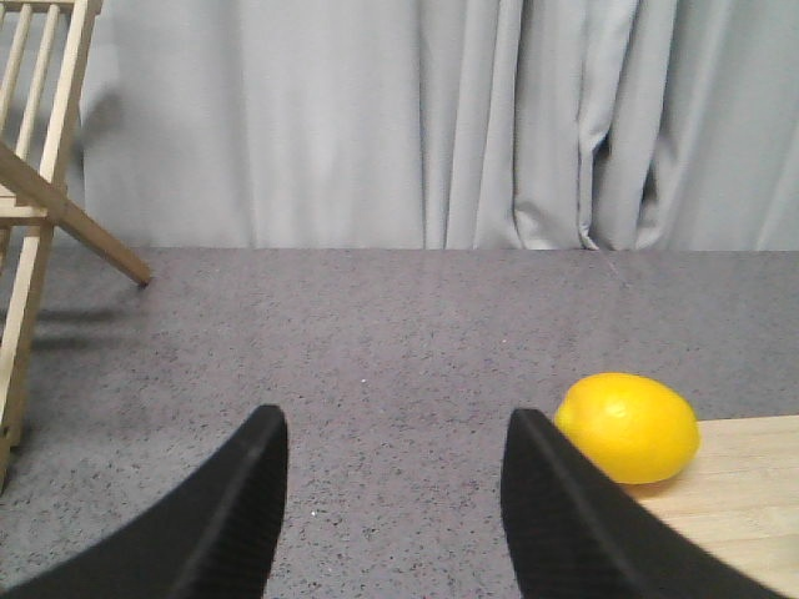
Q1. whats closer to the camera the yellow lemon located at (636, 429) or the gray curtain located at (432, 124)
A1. the yellow lemon

